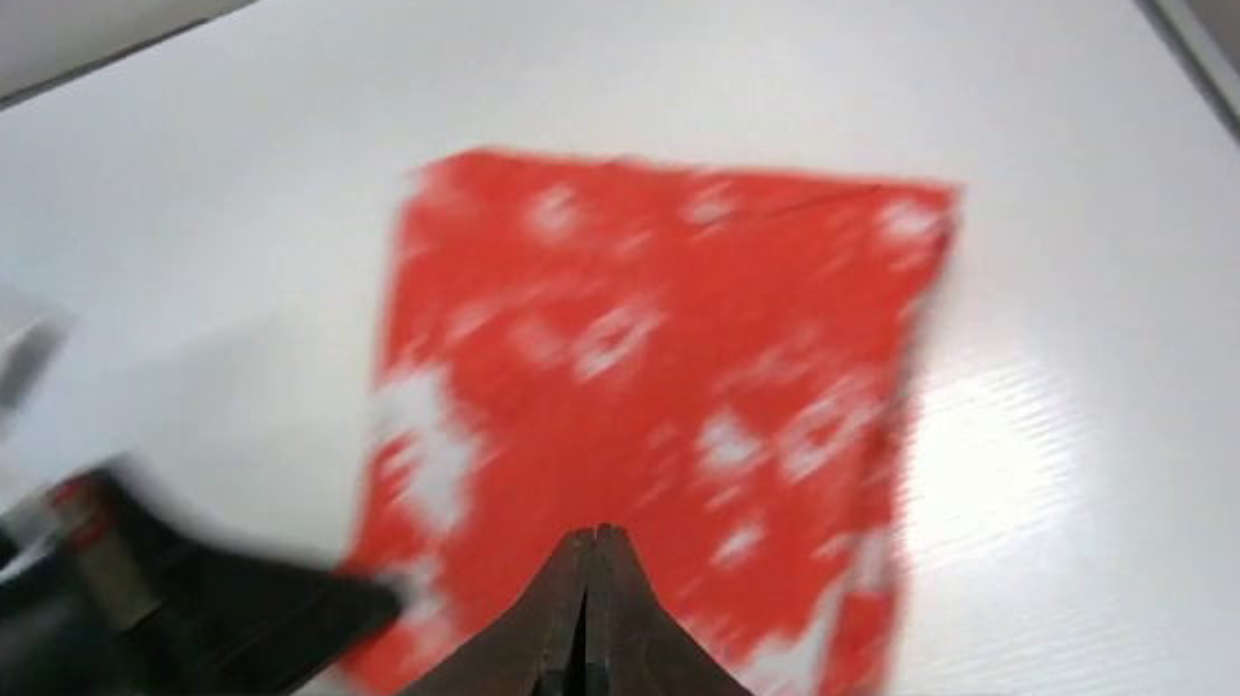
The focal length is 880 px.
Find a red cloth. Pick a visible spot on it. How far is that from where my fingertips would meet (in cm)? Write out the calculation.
Where the fingertips would meet: pixel (596, 552), depth ≈ 14.9 cm
Red cloth: pixel (719, 311), depth ≈ 35.2 cm
Ahead = object depth − fingertip depth = 35.2 − 14.9 = 20.3 cm
Right of the fingertips ≈ 4.2 cm
Down from the fingertips ≈ -7.0 cm
Total distance = √(ahead² + right² + down²) = √(20.3² + 4.2² + (-7.0)²) = 21.9 cm
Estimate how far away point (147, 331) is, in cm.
44.7
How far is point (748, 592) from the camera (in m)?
0.316
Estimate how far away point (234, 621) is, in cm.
30.5
